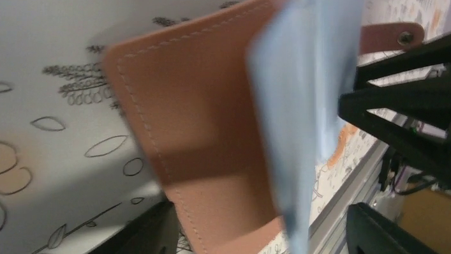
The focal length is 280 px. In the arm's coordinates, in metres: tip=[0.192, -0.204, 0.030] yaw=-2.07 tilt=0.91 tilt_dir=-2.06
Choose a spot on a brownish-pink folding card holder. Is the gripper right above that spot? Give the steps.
Brownish-pink folding card holder: at (176, 73)
Spot straight below the gripper: (213, 189)
Error right in the image ~ -0.008 m
Error up in the image ~ 0.049 m
Image right, in the arm's axes = (cos(yaw), sin(yaw)) = (cos(-2.07), sin(-2.07)) = (-0.479, -0.878)
Image up, in the arm's axes = (-sin(yaw), cos(yaw)) = (0.878, -0.479)
Move = error right * image right + error up * image up = -0.008 * (-0.479, -0.878) + 0.049 * (0.878, -0.479) = (0.047, -0.016) m
New position = tip + move = (0.192, -0.204) + (0.047, -0.016) = (0.239, -0.220) m
Distance to move = sqrt(0.047**2 + (-0.016)**2) = 0.050 m
Lined up (within 0.02 m)? 0.050 >= 0.02, so no
